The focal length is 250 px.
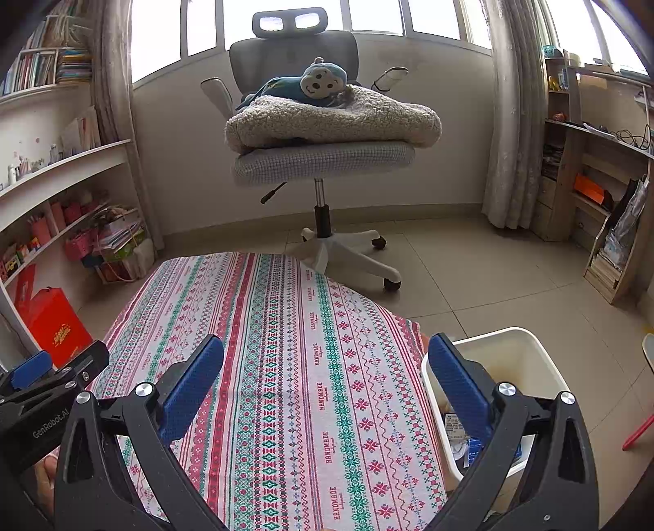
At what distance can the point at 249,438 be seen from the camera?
245 millimetres

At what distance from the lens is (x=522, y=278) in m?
0.839

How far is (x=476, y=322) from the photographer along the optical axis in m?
0.694

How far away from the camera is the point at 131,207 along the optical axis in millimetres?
1086

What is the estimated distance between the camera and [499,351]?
33.7 centimetres

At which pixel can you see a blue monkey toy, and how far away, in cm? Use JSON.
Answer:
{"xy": [314, 84], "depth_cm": 49.4}

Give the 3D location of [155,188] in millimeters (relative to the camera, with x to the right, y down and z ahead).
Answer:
(-999, -461, 1163)

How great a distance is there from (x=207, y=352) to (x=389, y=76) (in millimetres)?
837

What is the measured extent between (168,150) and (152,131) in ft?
0.546

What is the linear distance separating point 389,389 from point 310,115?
1.783 ft

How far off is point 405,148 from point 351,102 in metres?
0.187

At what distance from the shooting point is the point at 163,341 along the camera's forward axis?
38.7cm

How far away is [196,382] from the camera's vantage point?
75 millimetres

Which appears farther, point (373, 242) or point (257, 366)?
point (373, 242)

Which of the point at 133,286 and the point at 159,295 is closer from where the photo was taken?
the point at 159,295

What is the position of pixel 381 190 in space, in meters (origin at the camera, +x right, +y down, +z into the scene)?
(0.298, -0.417, 1.309)

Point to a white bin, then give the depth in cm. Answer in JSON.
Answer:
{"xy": [528, 358], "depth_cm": 30.8}

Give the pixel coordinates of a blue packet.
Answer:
[474,446]

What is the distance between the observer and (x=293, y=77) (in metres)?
0.542

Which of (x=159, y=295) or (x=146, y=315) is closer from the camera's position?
(x=146, y=315)

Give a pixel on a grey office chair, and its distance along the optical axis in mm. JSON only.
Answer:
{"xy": [323, 159], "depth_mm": 515}
